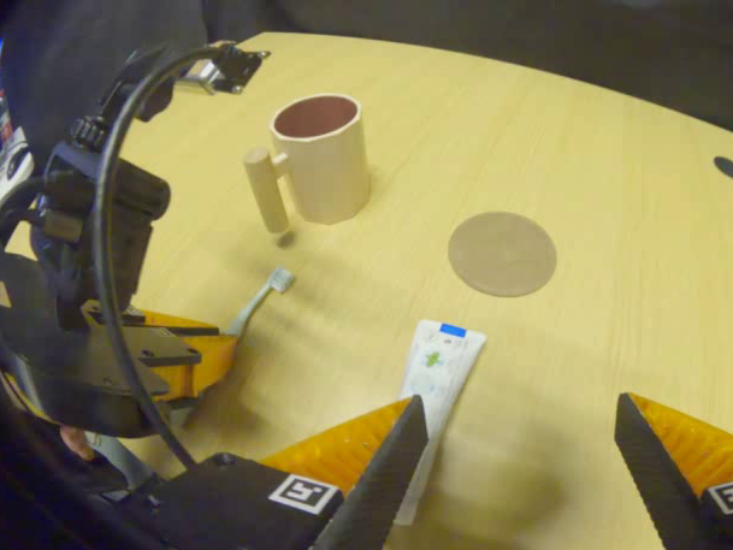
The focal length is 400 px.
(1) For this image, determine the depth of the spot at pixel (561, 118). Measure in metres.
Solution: 0.415 m
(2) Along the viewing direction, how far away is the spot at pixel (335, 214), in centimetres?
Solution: 34.0 cm
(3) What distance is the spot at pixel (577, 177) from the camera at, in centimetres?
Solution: 34.9 cm
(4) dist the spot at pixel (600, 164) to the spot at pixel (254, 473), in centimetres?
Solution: 44.4 cm
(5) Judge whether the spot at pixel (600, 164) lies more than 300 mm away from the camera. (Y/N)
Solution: Y
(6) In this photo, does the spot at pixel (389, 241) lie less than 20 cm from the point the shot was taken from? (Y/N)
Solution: N
